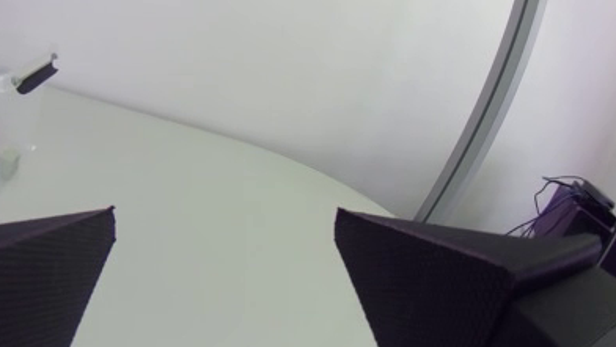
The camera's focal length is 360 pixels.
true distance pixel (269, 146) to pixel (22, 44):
63.7 cm
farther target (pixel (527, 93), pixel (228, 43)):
pixel (527, 93)
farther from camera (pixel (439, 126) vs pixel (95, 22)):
pixel (439, 126)
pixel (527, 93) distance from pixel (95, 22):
123.9 cm
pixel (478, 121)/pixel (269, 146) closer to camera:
pixel (478, 121)
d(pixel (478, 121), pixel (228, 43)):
54.1 cm
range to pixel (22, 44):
56.9 cm
